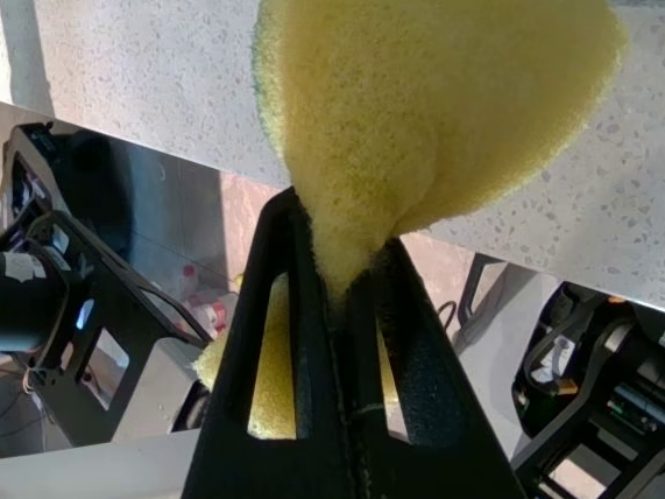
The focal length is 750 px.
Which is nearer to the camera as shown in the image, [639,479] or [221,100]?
[221,100]

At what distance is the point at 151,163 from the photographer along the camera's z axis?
2145mm

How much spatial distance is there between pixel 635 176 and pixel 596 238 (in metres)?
0.027

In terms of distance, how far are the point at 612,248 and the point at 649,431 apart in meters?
0.790

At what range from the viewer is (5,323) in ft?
1.974

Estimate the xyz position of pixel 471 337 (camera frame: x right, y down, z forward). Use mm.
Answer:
(208, 134, 1180)

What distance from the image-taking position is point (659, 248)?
0.849 feet

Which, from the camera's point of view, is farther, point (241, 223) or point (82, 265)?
point (241, 223)

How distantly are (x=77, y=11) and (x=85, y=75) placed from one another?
0.144ft

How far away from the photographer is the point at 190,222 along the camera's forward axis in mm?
2074

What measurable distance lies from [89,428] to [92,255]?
148 mm

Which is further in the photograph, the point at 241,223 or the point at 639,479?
the point at 241,223

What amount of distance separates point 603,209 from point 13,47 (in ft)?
1.678

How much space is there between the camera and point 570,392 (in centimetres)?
107.8

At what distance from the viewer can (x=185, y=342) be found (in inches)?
22.45

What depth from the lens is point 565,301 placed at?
1057 millimetres

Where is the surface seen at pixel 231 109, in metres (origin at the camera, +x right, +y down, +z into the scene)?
(-0.056, -0.077, 0.406)

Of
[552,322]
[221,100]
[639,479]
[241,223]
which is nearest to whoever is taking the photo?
[221,100]

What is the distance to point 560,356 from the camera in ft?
3.577

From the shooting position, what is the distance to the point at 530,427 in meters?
1.135

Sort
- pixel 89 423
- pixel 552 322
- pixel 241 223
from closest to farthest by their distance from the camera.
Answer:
1. pixel 89 423
2. pixel 552 322
3. pixel 241 223

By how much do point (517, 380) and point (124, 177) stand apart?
5.018 ft

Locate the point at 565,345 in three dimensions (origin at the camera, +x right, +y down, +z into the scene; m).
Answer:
(0.319, 0.133, 1.082)
